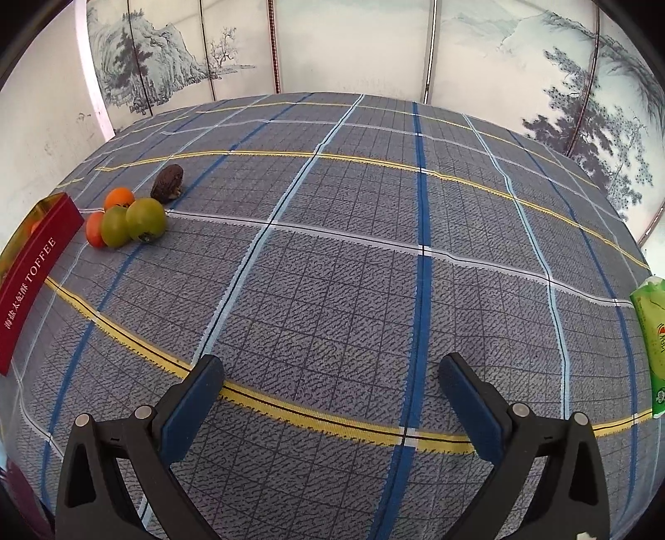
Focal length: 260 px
Q1. How much distance separates the camera from pixel (242, 231)? [centimeters] No need to be exact.
A1. 17 cm

Q2. What depth would a depth sensor at the camera report for pixel (256, 182)? [centimeters] No need to be exact.
A2. 21 cm

Q3. How far does pixel (368, 99) lie from the point of view of this shot? [centimeters] No need to be exact.
A3. 39 cm

Q4. Tell me the distance from the viewpoint to pixel (436, 405). [centimeters] No need to be exact.
A4. 10 cm

Q5. How far from pixel (242, 231) is pixel (436, 405)? [centimeters] No need to be exact.
A5. 16 cm

Q6. Need the closer of pixel (306, 285) and pixel (260, 222) to the camera.
A6. pixel (306, 285)

Q7. the depth at pixel (158, 377)? [centimeters] No need to be exact.
A7. 11 cm

